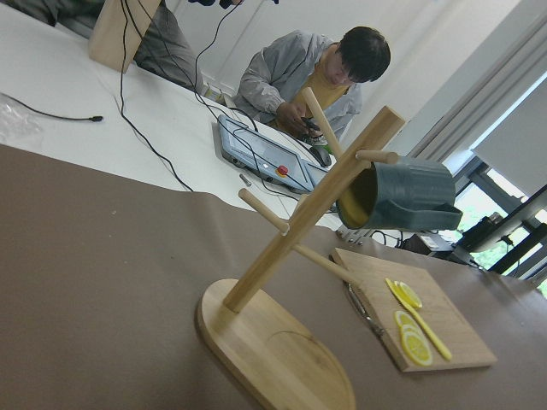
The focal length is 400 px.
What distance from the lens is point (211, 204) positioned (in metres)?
0.619

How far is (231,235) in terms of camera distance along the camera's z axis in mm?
598

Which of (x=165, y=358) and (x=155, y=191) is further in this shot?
(x=155, y=191)

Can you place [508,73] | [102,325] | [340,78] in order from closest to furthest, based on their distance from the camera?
[102,325]
[508,73]
[340,78]

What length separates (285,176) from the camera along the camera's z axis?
1104 millimetres

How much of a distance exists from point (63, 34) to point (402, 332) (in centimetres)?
104.1

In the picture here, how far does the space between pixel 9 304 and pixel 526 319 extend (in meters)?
1.304

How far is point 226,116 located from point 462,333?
0.832 meters

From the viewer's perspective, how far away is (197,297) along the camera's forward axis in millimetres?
460

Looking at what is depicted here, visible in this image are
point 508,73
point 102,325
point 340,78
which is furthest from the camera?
point 340,78

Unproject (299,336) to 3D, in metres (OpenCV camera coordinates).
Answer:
(0.032, 0.163, 0.500)

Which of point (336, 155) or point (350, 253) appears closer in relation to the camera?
point (336, 155)

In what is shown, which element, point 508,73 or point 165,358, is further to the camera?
point 508,73

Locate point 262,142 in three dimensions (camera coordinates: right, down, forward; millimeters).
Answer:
(-34, -199, 1210)

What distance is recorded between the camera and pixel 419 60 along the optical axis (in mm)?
2633

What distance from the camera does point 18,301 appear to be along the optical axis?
0.335 m

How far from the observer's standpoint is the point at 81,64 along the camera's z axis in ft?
3.102

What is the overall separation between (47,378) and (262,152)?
2.972 ft

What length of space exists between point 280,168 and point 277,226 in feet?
2.287

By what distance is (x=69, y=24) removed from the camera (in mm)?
1212

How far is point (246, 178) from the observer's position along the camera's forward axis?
1.029m

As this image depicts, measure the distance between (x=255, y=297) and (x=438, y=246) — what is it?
1.046 metres

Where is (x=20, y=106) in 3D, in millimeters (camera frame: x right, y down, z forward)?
(-445, -178, 696)
